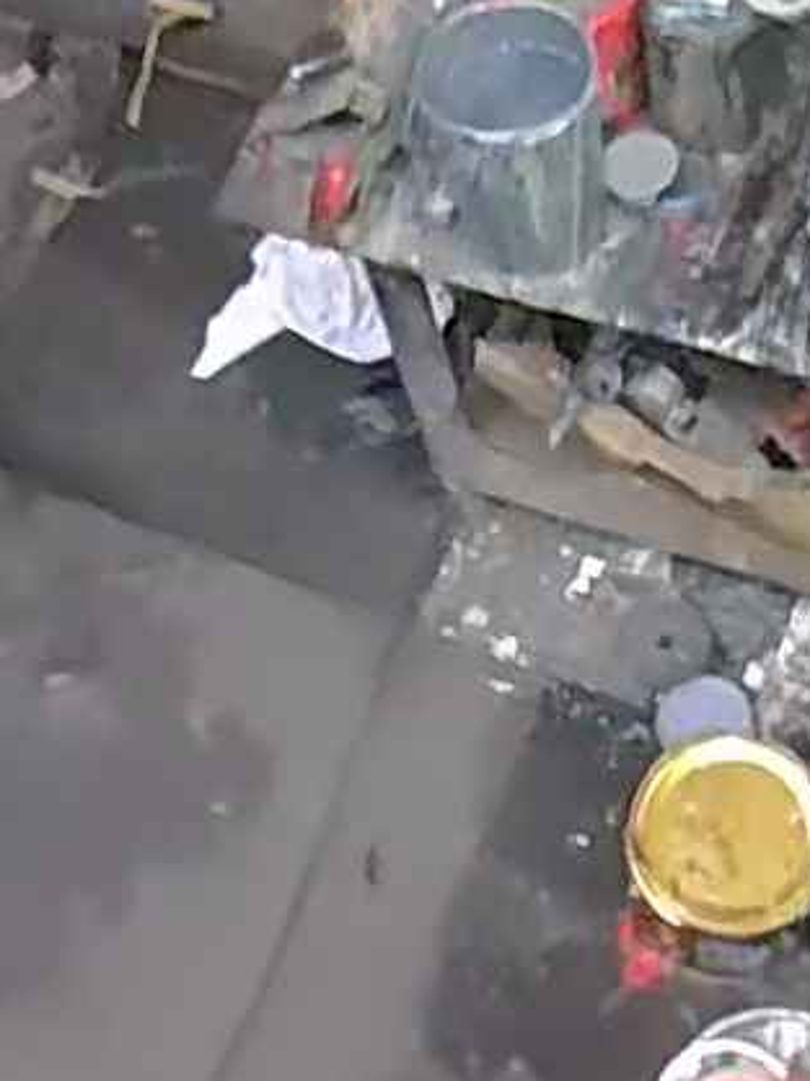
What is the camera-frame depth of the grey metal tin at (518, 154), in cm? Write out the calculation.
Opposite edges: (505, 0), (505, 274)
Real size across the line of sight ≈ 17.4 cm
Apparent size = 274 - 0 = 274 px
Focal length ≈ 1490 px
Depth = focal length · real size / apparent size = 1490 · 17.4 / 274 = 94.6 cm
